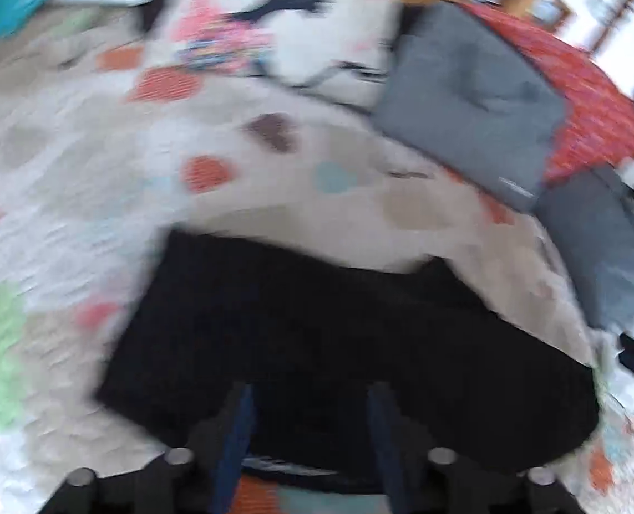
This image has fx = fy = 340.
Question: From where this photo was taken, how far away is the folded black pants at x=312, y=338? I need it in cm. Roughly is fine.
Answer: 24cm

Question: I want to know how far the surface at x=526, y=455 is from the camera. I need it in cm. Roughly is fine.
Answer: 26cm

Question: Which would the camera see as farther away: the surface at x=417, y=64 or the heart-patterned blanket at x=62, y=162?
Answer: The surface at x=417, y=64

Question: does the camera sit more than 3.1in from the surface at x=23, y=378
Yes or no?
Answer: Yes

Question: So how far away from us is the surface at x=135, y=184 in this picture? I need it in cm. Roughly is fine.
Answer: 28cm

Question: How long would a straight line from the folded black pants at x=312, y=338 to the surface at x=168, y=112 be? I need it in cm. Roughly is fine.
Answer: 32cm

